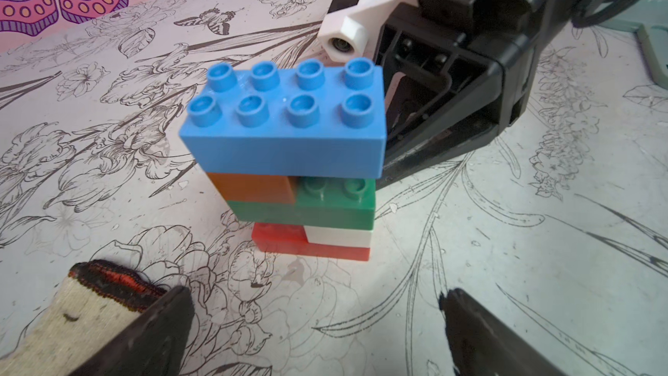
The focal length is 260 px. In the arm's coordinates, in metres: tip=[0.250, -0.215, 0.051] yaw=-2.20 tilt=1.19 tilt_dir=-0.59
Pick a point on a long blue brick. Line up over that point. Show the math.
Long blue brick: at (286, 137)
Spot straight below the gripper: (328, 328)
Error right in the picture ≈ -0.005 m
Error up in the picture ≈ 0.029 m
Picture right, in the arm's axes = (cos(yaw), sin(yaw)) = (cos(-2.20), sin(-2.20)) = (-0.589, -0.808)
Picture up, in the arm's axes = (-sin(yaw), cos(yaw)) = (0.808, -0.589)
Move = error right × picture right + error up × picture up = -0.005 × (-0.589, -0.808) + 0.029 × (0.808, -0.589) = (0.026, -0.013) m
Goal = tip + move = (0.250, -0.215) + (0.026, -0.013) = (0.276, -0.228) m
Length of the move = √(0.026² + (-0.013)²) = 0.029 m
Lined up already (within 0.02 m)? 0.029 ≥ 0.02, so no
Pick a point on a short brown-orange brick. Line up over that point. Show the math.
Short brown-orange brick: at (252, 187)
Spot straight below the gripper: (328, 328)
Error right in the picture ≈ -0.024 m
Error up in the picture ≈ 0.032 m
Picture right, in the arm's axes = (cos(yaw), sin(yaw)) = (cos(-2.20), sin(-2.20)) = (-0.589, -0.808)
Picture up, in the arm's axes = (-sin(yaw), cos(yaw)) = (0.808, -0.589)
Move = error right × picture right + error up × picture up = -0.024 × (-0.589, -0.808) + 0.032 × (0.808, -0.589) = (0.040, 0.001) m
Goal = tip + move = (0.250, -0.215) + (0.040, 0.001) = (0.290, -0.214) m
Length of the move = √(0.040² + 0.001²) = 0.040 m
Lined up already (within 0.02 m)? 0.040 ≥ 0.02, so no
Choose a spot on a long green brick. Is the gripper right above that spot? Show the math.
Long green brick: at (321, 208)
Spot straight below the gripper: (328, 328)
Error right in the picture ≈ 0.002 m
Error up in the picture ≈ 0.030 m
Picture right, in the arm's axes = (cos(yaw), sin(yaw)) = (cos(-2.20), sin(-2.20)) = (-0.589, -0.808)
Picture up, in the arm's axes = (-sin(yaw), cos(yaw)) = (0.808, -0.589)
Move = error right × picture right + error up × picture up = 0.002 × (-0.589, -0.808) + 0.030 × (0.808, -0.589) = (0.023, -0.019) m
Goal = tip + move = (0.250, -0.215) + (0.023, -0.019) = (0.273, -0.234) m
Length of the move = √(0.023² + (-0.019)²) = 0.030 m
Lined up (within 0.02 m)? 0.030 ≥ 0.02, so no
